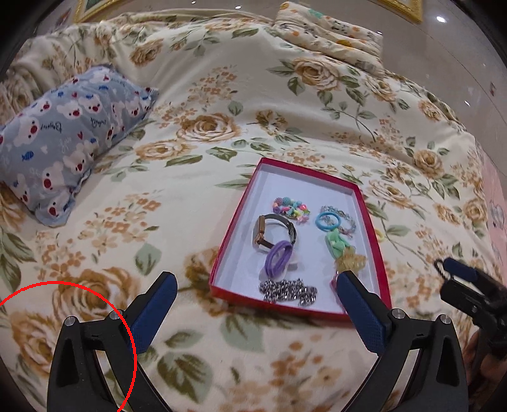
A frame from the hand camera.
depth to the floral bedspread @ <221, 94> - 505 millimeters
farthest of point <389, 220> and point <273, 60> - Point <273, 60>
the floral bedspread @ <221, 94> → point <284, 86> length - 195 millimeters
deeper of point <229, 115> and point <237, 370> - Point <229, 115>
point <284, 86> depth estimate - 505 millimeters
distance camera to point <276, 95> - 517 millimeters
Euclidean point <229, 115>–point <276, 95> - 157 millimeters
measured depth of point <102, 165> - 387 millimeters
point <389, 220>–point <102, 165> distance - 709 millimeters
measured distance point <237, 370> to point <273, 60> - 708 millimeters
